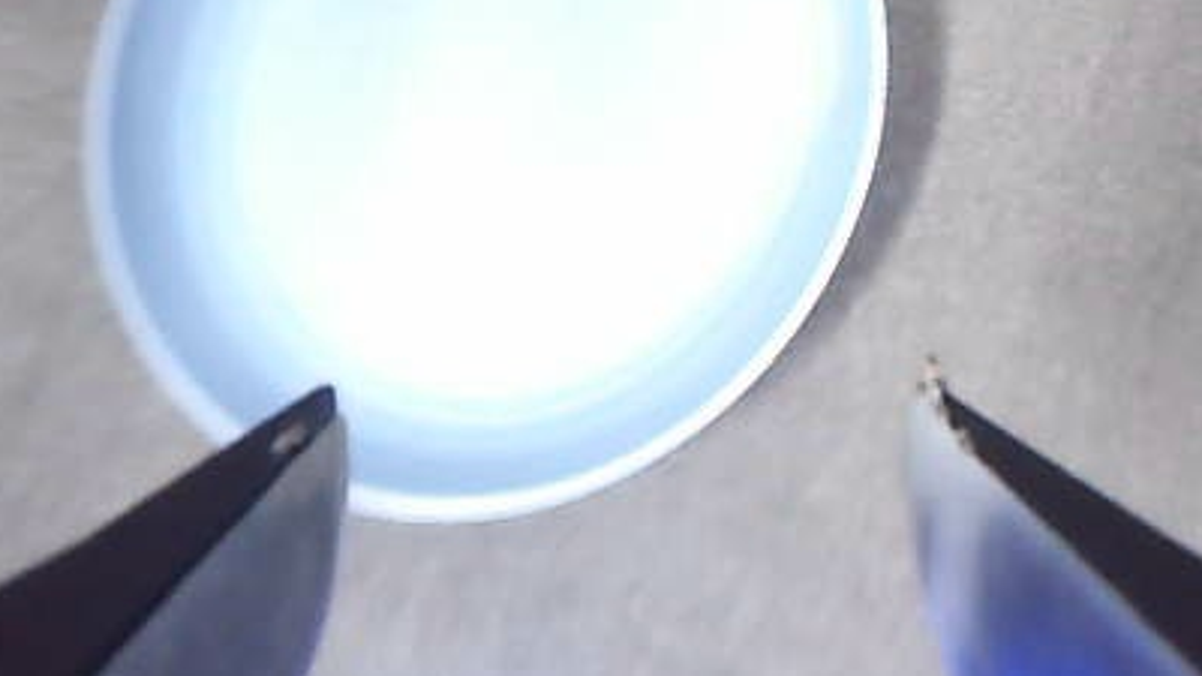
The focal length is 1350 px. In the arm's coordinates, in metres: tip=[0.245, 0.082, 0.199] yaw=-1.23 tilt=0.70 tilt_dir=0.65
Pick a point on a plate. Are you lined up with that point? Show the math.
Plate: pixel (488, 82)
Where the gripper would land if lowered straight down: (833, 537)
Gap right in the image ≈ -0.083 m
Gap up in the image ≈ 0.110 m
Image right, in the arm's axes = (cos(yaw), sin(yaw)) = (cos(-1.23), sin(-1.23)) = (0.334, -0.942)
Image up, in the arm's axes = (-sin(yaw), cos(yaw)) = (0.942, 0.334)
Move = gap right × image right + gap up × image up = -0.083 × (0.334, -0.942) + 0.110 × (0.942, 0.334) = (0.076, 0.115) m
Target = tip + move = (0.245, 0.082) + (0.076, 0.115) = (0.321, 0.197) m
Distance to move = √(0.076² + 0.115²) = 0.138 m
Lined up (within 0.02 m)? 0.138 ≥ 0.02, so no
